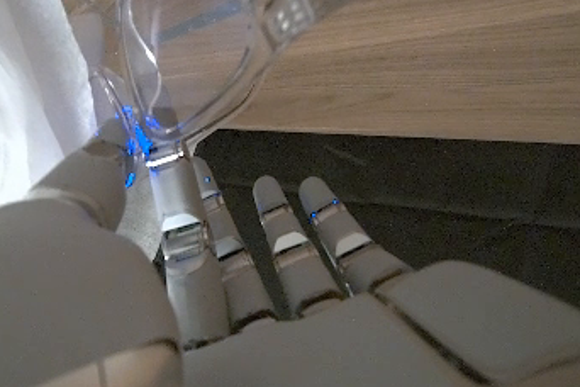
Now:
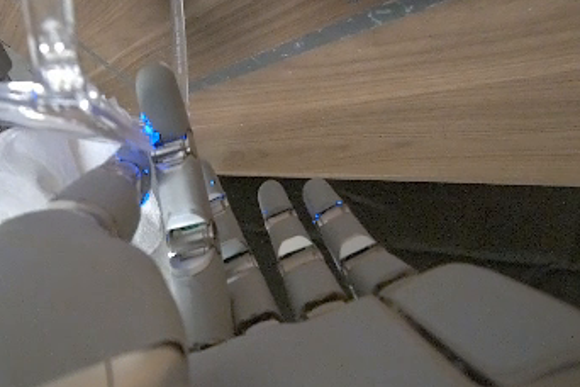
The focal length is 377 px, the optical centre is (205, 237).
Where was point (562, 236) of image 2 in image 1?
[529, 191]
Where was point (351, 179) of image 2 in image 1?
[333, 133]
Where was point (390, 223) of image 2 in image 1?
[367, 178]
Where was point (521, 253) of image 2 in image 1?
[490, 207]
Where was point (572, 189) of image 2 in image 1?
[544, 145]
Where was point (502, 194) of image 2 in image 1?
[478, 149]
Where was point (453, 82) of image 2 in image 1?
[433, 27]
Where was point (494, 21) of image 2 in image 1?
out of view
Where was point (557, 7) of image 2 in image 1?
out of view
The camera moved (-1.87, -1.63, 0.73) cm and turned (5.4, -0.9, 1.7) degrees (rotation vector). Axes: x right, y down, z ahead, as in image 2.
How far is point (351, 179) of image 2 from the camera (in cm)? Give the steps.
Match in image 1: (333, 133)
Lens distortion: small, but non-square pixels can throw off triangulation
Estimated depth: about 58.5 cm
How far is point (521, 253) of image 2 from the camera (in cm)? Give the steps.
Match in image 1: (490, 207)
Lens distortion: small
With the camera's turn undone = (490, 207) rotated by (-5.4, 0.9, -1.7) degrees = (498, 234)
Shift in x = 498 - 521 = -23 px
Pixels from centre = 498 - 205 = 293 px
Depth = (focal length * move right - pixels from centre * move ahead) / shift = (377 * (-1.87) - 293 * 0.73) / (-23) = (-704.99 - 213.89) / (-23) = -918.88 / (-23) = 40.0 cm
